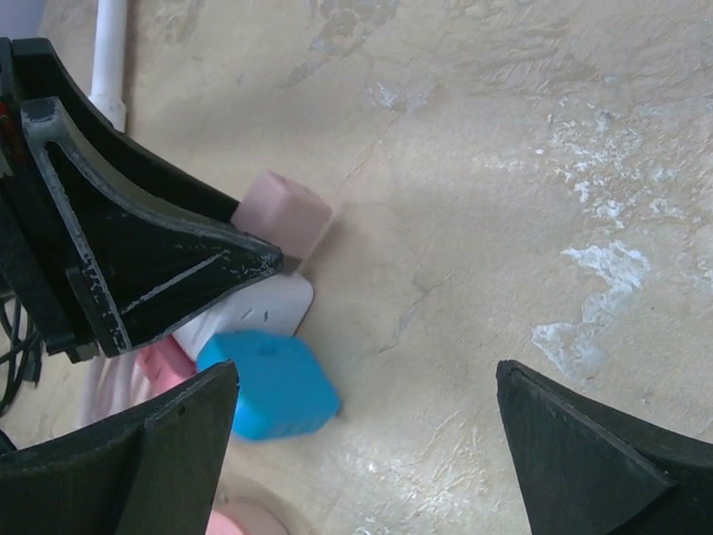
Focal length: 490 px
Which of the blue plug at (274, 386) or the spot at pixel (554, 466) is the shorter distance from the camera?
A) the spot at pixel (554, 466) B) the blue plug at (274, 386)
A

Depth to the white socket at (255, 310), please.
A) 6 inches B) 15 inches C) 10 inches
C

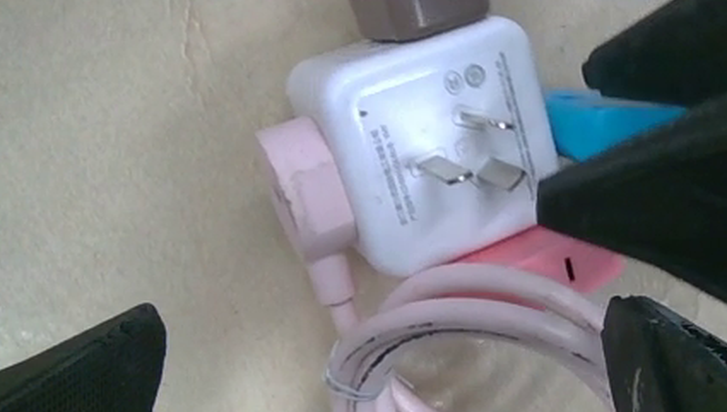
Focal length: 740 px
Which of the spot at pixel (284, 257) or the socket at (433, 141) is the shorter distance from the camera?
A) the spot at pixel (284, 257) B) the socket at (433, 141)
B

Depth to the spot at pixel (17, 86), please.
A) 9 inches B) 2 inches C) 4 inches
A

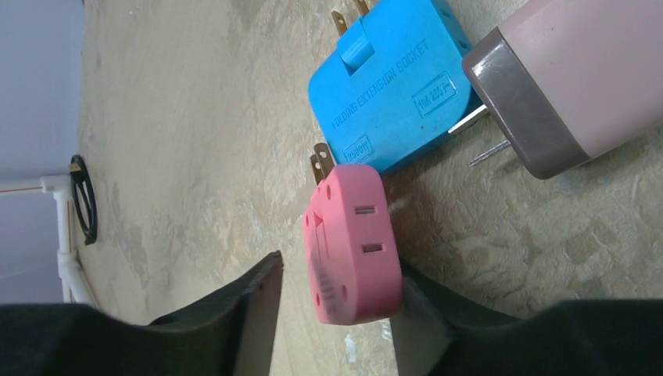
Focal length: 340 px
Which of the spot at pixel (428, 350) or the blue adapter at (395, 87) is the shorter distance from the camera?
A) the spot at pixel (428, 350) B) the blue adapter at (395, 87)
A

Depth to the pale pink block at (563, 87), please.
A) 3 inches B) 2 inches
A

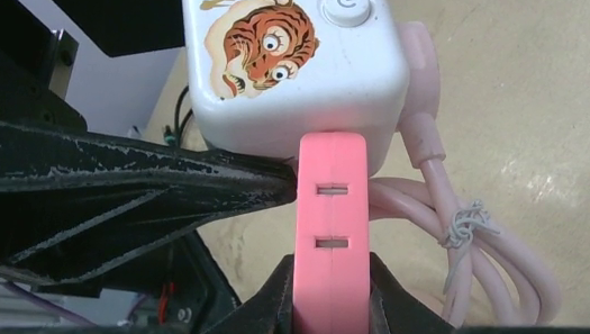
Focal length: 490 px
Which of the spot at pixel (266, 291) or the spot at pixel (111, 27) is the shorter distance from the camera?
A) the spot at pixel (266, 291) B) the spot at pixel (111, 27)
A

Depth to the flat pink plug at (333, 226), please.
A) 4 inches B) 2 inches
A

